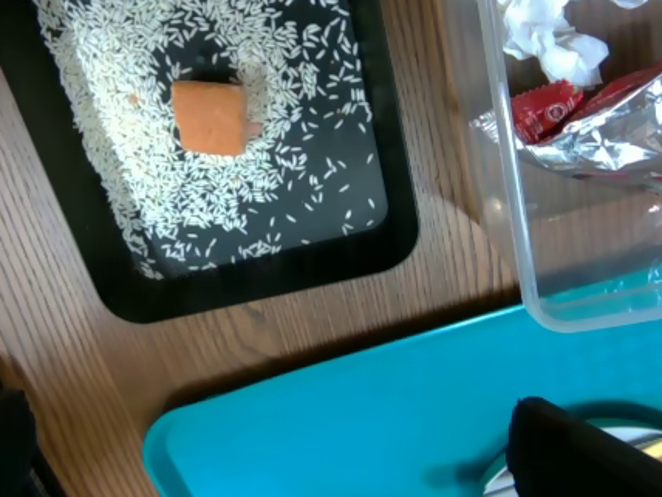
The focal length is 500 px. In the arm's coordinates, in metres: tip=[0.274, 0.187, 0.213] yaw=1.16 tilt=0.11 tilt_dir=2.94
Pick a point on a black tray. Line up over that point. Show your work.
Black tray: at (378, 253)
Where the gripper would land: (279, 170)
Offset right in the picture ≈ 0.059 m
Offset up in the picture ≈ -0.045 m
Picture right, in the arm's axes = (cos(yaw), sin(yaw)) = (cos(1.16), sin(1.16)) = (0.399, 0.917)
Picture up, in the arm's axes = (-sin(yaw), cos(yaw)) = (-0.917, 0.399)
Move = offset right × picture right + offset up × picture up = 0.059 × (0.399, 0.917) + (-0.045) × (-0.917, 0.399) = (0.065, 0.036) m
Target = tip + move = (0.274, 0.187) + (0.065, 0.036) = (0.339, 0.223) m
Distance to move = √(0.065² + 0.036²) = 0.074 m
Lined up to begin with (within 0.02 m)? 0.074 ≥ 0.02, so no
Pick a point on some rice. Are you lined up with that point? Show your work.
Rice: at (238, 191)
Where the gripper would land: (279, 170)
Offset right in the picture ≈ -0.024 m
Offset up in the picture ≈ -0.014 m
Picture right, in the arm's axes = (cos(yaw), sin(yaw)) = (cos(1.16), sin(1.16)) = (0.399, 0.917)
Picture up, in the arm's axes = (-sin(yaw), cos(yaw)) = (-0.917, 0.399)
Move = offset right × picture right + offset up × picture up = -0.024 × (0.399, 0.917) + (-0.014) × (-0.917, 0.399) = (0.003, -0.028) m
Target = tip + move = (0.274, 0.187) + (0.003, -0.028) = (0.277, 0.159) m
Distance to move = √(0.003² + (-0.028)²) = 0.028 m
Lined up (within 0.02 m)? 0.028 ≥ 0.02, so no
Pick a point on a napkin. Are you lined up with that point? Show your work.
Napkin: at (535, 14)
Where the gripper would land: (279, 170)
Offset right in the picture ≈ 0.115 m
Offset up in the picture ≈ 0.083 m
Picture right, in the arm's axes = (cos(yaw), sin(yaw)) = (cos(1.16), sin(1.16)) = (0.399, 0.917)
Picture up, in the arm's axes = (-sin(yaw), cos(yaw)) = (-0.917, 0.399)
Move = offset right × picture right + offset up × picture up = 0.115 × (0.399, 0.917) + 0.083 × (-0.917, 0.399) = (-0.030, 0.139) m
Target = tip + move = (0.274, 0.187) + (-0.030, 0.139) = (0.244, 0.326) m
Distance to move = √((-0.030)² + 0.139²) = 0.142 m
Lined up (within 0.02 m)? 0.142 ≥ 0.02, so no
